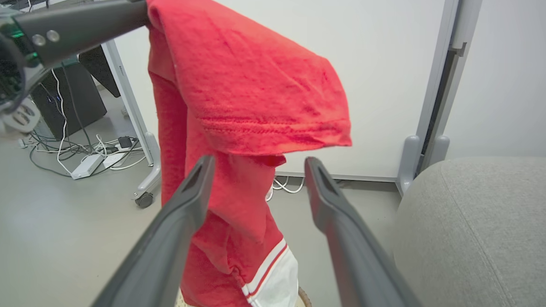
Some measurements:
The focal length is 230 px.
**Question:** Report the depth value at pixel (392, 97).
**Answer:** 65.9 cm

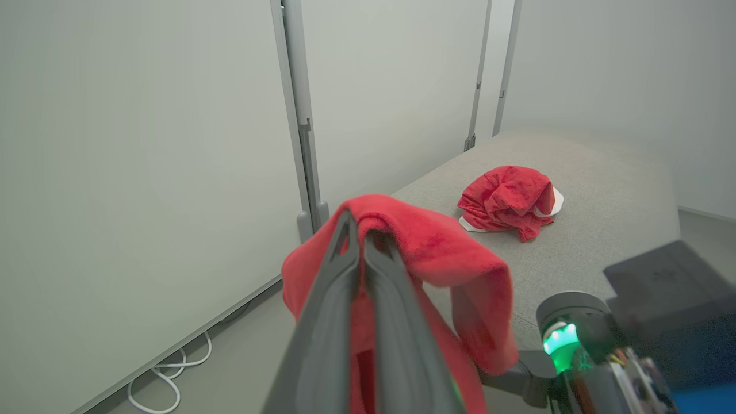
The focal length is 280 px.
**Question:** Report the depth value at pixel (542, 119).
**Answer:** 126.8 cm

